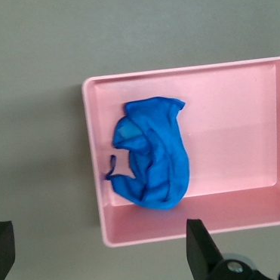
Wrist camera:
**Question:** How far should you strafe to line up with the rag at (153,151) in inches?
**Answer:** Right: 2.6 inches.

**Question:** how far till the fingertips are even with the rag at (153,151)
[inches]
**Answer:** 11.7 inches.

